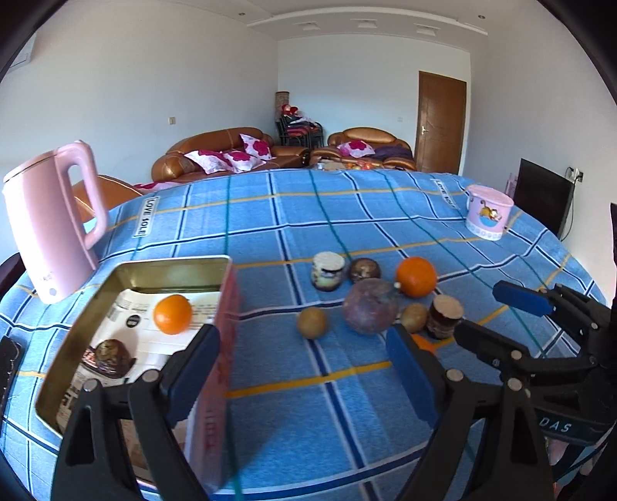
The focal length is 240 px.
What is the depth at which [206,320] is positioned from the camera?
0.207m

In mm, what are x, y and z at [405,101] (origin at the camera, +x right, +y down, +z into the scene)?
(1781, -2777, 3042)

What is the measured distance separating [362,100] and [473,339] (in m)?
4.394

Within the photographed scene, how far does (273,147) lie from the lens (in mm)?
3282

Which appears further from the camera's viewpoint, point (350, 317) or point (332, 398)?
point (350, 317)

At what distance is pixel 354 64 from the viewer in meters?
2.950

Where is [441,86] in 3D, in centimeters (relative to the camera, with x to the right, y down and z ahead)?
(239.1, -303.6, 262.0)

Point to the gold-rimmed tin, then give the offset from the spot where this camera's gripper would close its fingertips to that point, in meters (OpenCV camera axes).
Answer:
(174, 264), offset (-0.131, -0.034, 0.086)

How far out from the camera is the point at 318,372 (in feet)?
0.543

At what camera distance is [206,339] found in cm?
9.3

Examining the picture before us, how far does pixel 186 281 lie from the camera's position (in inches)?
9.18

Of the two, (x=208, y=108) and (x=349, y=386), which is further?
(x=208, y=108)

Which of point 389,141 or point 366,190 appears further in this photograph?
point 389,141

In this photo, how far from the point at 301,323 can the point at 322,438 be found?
9.4 centimetres

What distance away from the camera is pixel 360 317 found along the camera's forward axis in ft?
0.586

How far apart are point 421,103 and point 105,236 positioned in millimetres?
4478

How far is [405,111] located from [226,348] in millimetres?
4410

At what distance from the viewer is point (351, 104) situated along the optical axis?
3.388 m
